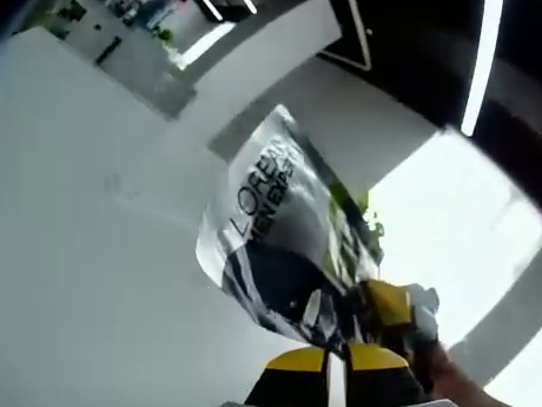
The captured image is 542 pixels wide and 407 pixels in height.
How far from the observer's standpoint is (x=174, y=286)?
11.50 inches

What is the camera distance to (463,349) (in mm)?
1438

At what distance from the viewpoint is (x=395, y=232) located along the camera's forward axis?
2.104 metres

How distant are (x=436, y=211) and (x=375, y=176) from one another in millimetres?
713

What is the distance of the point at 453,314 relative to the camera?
1618mm

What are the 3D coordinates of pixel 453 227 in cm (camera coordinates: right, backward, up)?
(168.7, -188.7, -17.8)

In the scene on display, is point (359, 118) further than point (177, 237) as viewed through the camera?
Yes

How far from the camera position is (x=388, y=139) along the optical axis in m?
2.436

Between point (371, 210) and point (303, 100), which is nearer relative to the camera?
point (371, 210)

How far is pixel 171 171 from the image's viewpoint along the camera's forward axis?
56.2cm

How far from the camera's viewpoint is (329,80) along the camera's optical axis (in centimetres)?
298.7

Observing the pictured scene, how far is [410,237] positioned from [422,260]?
0.241 metres

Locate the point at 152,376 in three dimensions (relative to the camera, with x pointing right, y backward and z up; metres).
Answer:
(-0.114, -0.162, -0.140)

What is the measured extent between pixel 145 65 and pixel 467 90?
280.3cm

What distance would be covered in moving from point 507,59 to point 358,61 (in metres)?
1.966

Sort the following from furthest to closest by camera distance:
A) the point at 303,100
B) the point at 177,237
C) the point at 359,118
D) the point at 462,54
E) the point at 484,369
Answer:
1. the point at 303,100
2. the point at 359,118
3. the point at 462,54
4. the point at 484,369
5. the point at 177,237

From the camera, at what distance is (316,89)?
9.610ft

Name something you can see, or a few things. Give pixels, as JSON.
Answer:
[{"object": "plain white wall", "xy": [81, 289]}]
